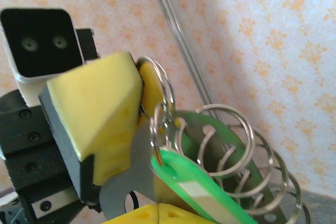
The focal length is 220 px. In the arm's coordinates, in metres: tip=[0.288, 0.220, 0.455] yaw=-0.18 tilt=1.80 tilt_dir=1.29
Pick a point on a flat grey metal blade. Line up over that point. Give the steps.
Flat grey metal blade: at (133, 178)
Going straight down, the gripper lands at: (161, 214)
Error right in the picture ≈ -0.007 m
Error up in the picture ≈ 0.011 m
Picture right, in the arm's axes = (cos(yaw), sin(yaw)) = (cos(-0.18), sin(-0.18)) = (0.984, -0.179)
Picture up, in the arm's axes = (-sin(yaw), cos(yaw)) = (0.179, 0.984)
Move = error right × picture right + error up × picture up = -0.007 × (0.984, -0.179) + 0.011 × (0.179, 0.984) = (-0.005, 0.012) m
Goal = tip + move = (0.288, 0.220) + (-0.005, 0.012) = (0.283, 0.232) m
Distance to move = √((-0.005)² + 0.012²) = 0.013 m
Already lined up (within 0.02 m)? 0.013 < 0.02, so yes
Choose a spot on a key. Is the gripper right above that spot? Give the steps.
Key: at (213, 195)
Going straight down, the gripper lands at: (161, 214)
Error right in the picture ≈ 0.024 m
Error up in the picture ≈ -0.023 m, ignoring height (the point only appears above the landing spot because of the viewpoint)
Picture right, in the arm's axes = (cos(yaw), sin(yaw)) = (cos(-0.18), sin(-0.18)) = (0.984, -0.179)
Picture up, in the arm's axes = (-sin(yaw), cos(yaw)) = (0.179, 0.984)
Move = error right × picture right + error up × picture up = 0.024 × (0.984, -0.179) + (-0.023) × (0.179, 0.984) = (0.019, -0.027) m
Goal = tip + move = (0.288, 0.220) + (0.019, -0.027) = (0.307, 0.193) m
Distance to move = √(0.019² + (-0.027)²) = 0.033 m
Lined up (within 0.02 m)? 0.033 ≥ 0.02, so no
